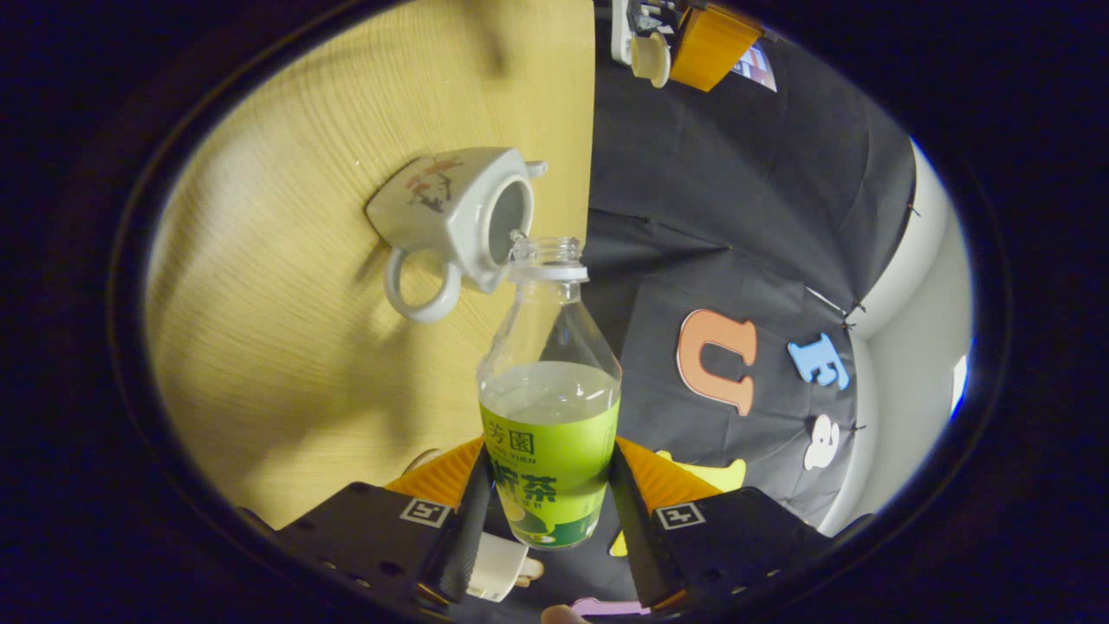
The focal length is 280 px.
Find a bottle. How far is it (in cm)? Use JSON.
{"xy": [548, 369], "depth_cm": 9.9}
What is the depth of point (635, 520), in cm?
6.9
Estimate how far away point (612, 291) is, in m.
0.76
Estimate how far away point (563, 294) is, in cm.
10.8
